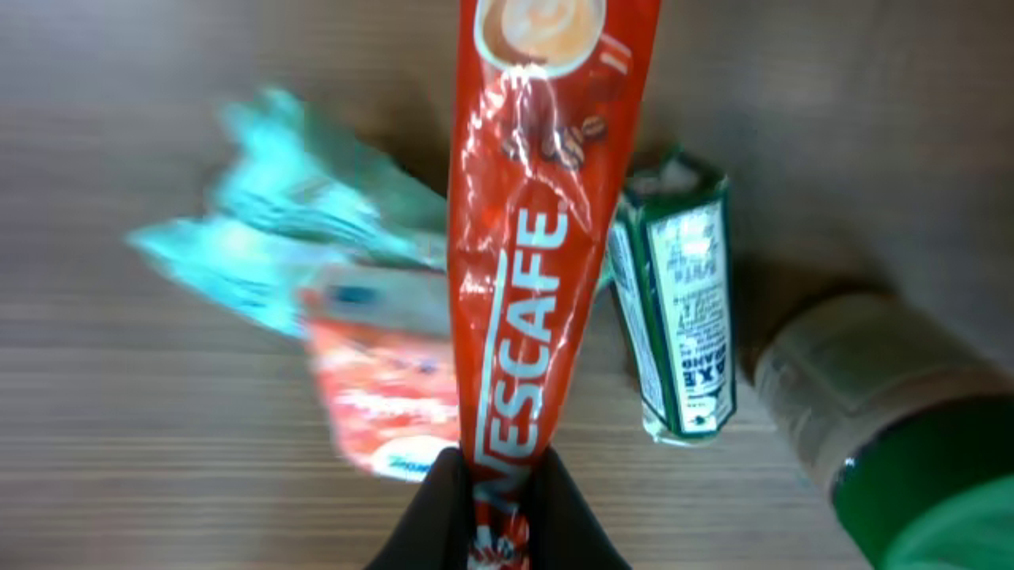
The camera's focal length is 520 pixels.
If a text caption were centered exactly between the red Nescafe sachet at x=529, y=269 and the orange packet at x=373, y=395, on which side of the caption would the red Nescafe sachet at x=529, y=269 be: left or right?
right

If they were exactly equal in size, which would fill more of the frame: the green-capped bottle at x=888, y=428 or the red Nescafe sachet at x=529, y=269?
the red Nescafe sachet

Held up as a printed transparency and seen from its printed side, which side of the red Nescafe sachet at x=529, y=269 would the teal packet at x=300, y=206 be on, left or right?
left

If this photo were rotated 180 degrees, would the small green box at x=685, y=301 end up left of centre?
yes

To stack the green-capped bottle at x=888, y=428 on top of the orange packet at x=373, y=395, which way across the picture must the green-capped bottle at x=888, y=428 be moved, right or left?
left

